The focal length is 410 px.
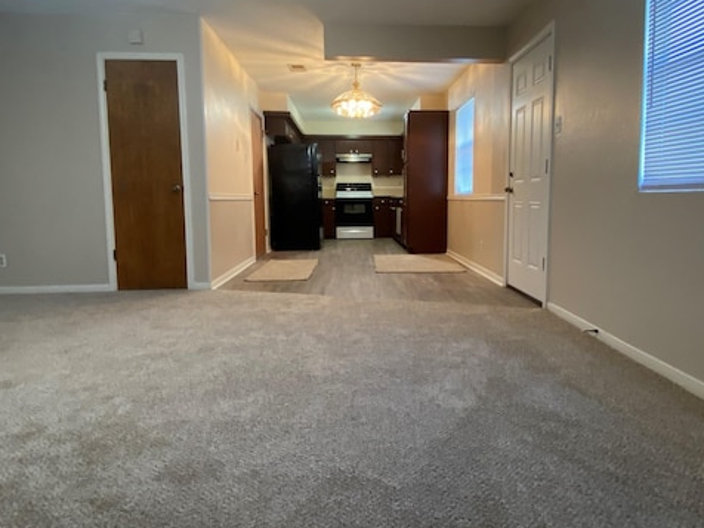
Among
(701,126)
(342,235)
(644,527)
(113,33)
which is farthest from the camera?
(342,235)

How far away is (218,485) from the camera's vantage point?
1.20 metres

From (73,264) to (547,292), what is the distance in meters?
4.00

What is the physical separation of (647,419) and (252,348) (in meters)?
1.81

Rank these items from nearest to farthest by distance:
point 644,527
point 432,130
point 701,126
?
point 644,527, point 701,126, point 432,130

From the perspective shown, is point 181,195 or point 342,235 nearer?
point 181,195

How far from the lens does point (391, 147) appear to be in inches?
331

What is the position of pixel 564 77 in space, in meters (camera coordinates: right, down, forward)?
(1.40, -1.23, 2.53)

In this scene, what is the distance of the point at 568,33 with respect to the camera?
2.46 m

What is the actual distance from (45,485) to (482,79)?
4.57 meters

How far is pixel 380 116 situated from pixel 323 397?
23.4 feet

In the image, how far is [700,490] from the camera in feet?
3.45

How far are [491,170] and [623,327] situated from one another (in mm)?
2435

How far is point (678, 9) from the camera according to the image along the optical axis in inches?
63.0

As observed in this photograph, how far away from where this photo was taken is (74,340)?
2.55 meters

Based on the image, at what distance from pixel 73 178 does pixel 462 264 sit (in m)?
4.09

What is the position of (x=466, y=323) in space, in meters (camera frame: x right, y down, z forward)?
(0.75, 0.38, 2.64)

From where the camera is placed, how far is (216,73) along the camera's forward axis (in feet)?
13.2

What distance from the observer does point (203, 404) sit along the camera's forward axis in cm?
169

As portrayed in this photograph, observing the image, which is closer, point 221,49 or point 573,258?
point 573,258

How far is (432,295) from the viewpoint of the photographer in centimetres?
346

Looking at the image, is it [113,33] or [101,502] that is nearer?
[101,502]

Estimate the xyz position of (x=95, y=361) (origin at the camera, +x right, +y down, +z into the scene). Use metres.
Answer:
(-1.25, 0.47, 2.20)
